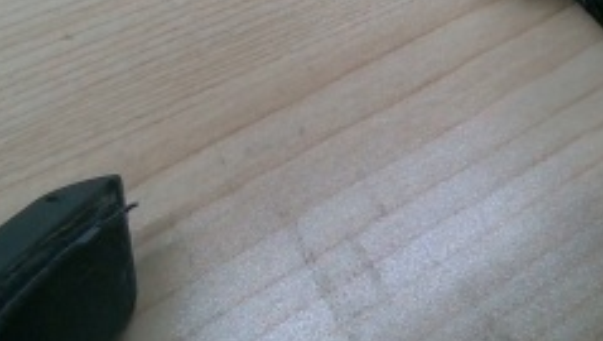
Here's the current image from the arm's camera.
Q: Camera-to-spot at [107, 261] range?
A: 8 cm, roughly.
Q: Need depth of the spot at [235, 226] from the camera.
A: It's 11 cm away.
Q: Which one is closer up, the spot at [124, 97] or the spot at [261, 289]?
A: Should be the spot at [261, 289].
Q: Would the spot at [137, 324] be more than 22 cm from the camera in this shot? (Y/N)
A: N
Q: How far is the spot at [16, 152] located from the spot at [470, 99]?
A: The distance is about 9 cm.
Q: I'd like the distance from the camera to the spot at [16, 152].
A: About 12 cm.
